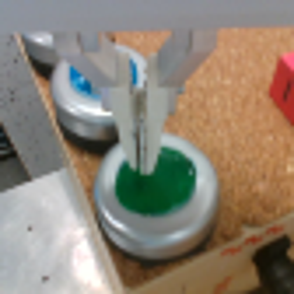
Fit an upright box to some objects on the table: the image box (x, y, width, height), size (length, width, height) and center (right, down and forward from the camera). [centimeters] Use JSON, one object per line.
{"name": "silver green round button", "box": [94, 133, 126, 126], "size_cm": [6.5, 6.2, 3.6], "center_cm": [0.6, 3.0, 20.4]}

